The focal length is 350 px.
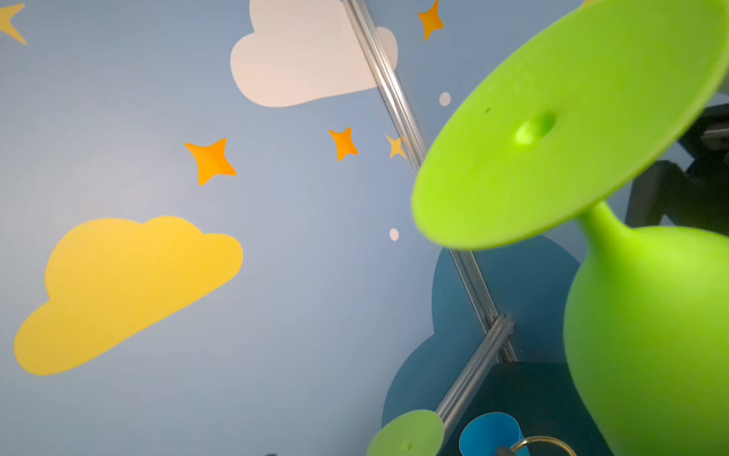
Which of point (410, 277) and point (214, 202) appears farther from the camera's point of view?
point (410, 277)

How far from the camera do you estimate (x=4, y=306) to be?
1.190 ft

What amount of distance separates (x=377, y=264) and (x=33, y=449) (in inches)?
19.71

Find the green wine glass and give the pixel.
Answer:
[673,350]

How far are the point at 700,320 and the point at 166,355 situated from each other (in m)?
0.49

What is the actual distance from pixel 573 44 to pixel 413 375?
0.67m

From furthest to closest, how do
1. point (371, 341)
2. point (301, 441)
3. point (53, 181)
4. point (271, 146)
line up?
point (371, 341), point (271, 146), point (301, 441), point (53, 181)

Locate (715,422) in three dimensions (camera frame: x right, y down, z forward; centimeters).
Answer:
(11.5, 5.9, 10.4)

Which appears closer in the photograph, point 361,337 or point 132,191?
point 132,191

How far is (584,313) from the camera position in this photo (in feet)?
0.41

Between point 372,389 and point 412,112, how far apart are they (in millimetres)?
543

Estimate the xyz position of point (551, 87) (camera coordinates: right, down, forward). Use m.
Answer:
(0.049, -0.034, 0.093)

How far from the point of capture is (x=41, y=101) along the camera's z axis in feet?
1.39

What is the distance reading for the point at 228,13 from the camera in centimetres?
59.2

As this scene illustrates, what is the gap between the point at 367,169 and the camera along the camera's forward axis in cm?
71.7

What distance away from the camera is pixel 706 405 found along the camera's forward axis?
0.10m

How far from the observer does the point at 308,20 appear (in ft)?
2.30

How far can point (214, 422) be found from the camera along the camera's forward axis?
44.7cm
